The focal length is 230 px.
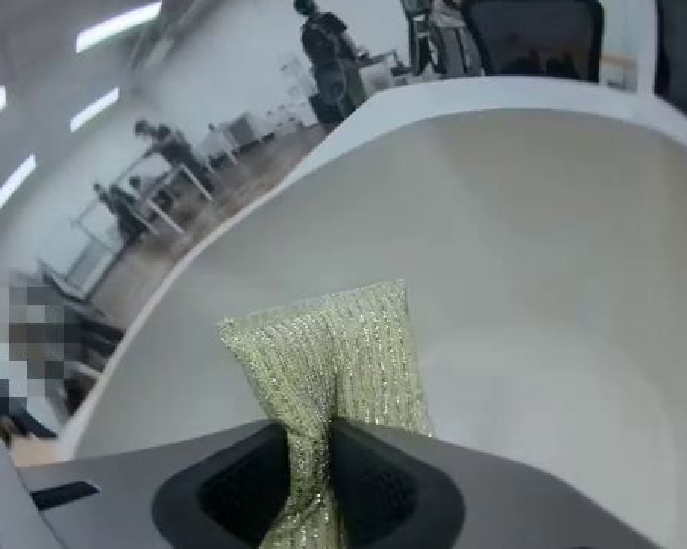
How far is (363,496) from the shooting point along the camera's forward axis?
65 mm

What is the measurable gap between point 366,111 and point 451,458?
0.619 metres

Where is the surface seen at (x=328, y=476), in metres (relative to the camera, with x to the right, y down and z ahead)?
(-0.005, 0.096, 0.085)

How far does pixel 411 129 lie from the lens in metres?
0.113

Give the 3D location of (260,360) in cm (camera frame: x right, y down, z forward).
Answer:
(-3.7, 3.8, 9.3)

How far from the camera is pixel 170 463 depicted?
0.140 ft

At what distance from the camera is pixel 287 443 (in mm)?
83

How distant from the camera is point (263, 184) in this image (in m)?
2.763

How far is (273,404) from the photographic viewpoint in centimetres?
8.8

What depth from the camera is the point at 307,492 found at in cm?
8.0

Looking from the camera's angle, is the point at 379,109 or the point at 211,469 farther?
the point at 379,109

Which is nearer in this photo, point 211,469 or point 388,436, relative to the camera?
point 211,469

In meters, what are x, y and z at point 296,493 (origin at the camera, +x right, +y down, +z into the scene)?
(-0.020, 0.103, 0.079)

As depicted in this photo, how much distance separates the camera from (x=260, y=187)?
8.949ft

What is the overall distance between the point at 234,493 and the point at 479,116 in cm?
19.1

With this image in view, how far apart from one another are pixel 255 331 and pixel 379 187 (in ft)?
0.311

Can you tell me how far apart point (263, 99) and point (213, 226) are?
2.739 metres

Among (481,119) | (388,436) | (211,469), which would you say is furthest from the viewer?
(481,119)

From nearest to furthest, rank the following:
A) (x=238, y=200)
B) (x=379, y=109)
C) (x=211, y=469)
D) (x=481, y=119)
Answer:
1. (x=211, y=469)
2. (x=481, y=119)
3. (x=379, y=109)
4. (x=238, y=200)

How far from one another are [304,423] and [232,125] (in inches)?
217.25

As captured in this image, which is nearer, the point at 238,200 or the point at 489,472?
the point at 489,472

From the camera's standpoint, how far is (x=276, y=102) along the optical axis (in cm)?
349.8

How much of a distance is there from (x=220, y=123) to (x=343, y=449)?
18.633 ft
